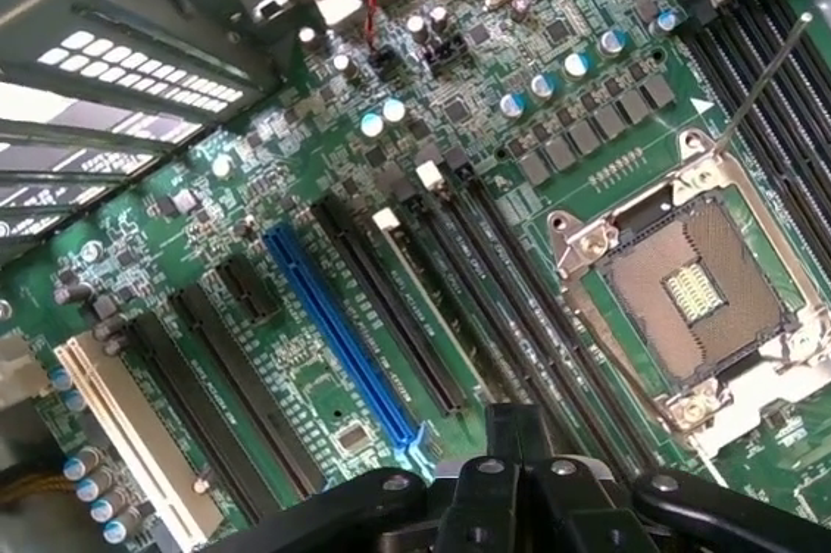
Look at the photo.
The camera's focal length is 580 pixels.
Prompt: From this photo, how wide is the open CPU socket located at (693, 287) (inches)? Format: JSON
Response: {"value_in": 3.1}

